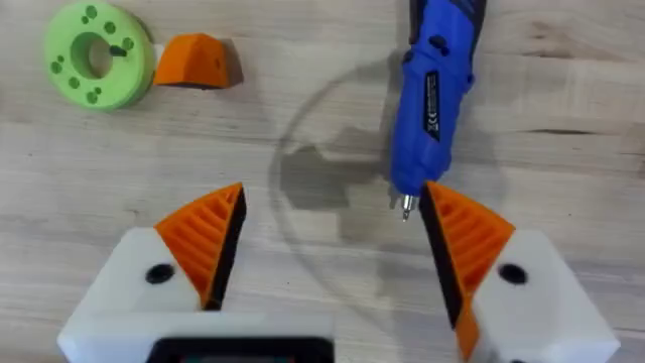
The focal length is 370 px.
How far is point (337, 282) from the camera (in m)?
0.35
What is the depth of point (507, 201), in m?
0.32
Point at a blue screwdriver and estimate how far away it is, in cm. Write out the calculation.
Position in the image: (446, 20)
Opposite edges: (399, 103), (459, 111)
Size in the image = sqrt((459 - 399)**2 + (111 - 103)**2) = 61 px
Physical size ~ 4.5 cm
Depth = focal length * physical size / size in the image = 370 * 4.5 / 61 = 27.3 cm
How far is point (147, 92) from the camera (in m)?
0.33
